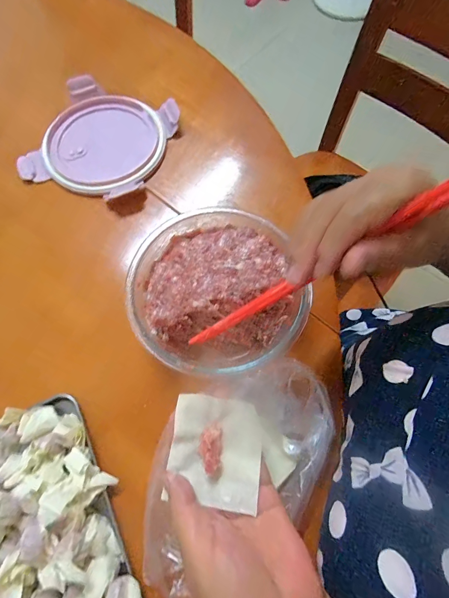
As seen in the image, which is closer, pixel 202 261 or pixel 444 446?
pixel 444 446

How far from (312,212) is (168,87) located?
40.0 centimetres

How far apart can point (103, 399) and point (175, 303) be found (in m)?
0.350

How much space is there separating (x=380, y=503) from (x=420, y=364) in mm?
100

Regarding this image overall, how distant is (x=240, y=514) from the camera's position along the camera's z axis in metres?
0.218

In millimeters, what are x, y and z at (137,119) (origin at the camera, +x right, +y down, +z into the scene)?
(-123, -254, 432)

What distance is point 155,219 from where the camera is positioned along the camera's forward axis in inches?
15.50

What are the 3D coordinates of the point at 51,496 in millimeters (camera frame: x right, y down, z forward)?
(-144, 165, 254)

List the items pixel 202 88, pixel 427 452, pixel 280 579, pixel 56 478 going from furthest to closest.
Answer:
1. pixel 202 88
2. pixel 56 478
3. pixel 427 452
4. pixel 280 579

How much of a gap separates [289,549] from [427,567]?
78 millimetres

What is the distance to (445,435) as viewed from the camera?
0.200m

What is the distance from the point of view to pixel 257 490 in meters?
0.223

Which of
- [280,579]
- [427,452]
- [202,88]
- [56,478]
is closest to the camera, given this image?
[280,579]

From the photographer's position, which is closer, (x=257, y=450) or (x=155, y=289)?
(x=257, y=450)

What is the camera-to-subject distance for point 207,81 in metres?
0.451

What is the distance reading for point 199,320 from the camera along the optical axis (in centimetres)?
29.4

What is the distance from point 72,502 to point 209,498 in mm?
128

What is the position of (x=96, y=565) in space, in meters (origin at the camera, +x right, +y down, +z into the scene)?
(-0.106, 0.220, 0.252)

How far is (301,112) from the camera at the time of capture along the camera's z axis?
66.6 centimetres

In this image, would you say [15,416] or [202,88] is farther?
[202,88]

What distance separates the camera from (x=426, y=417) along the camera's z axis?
0.212 metres

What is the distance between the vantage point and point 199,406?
23.8cm
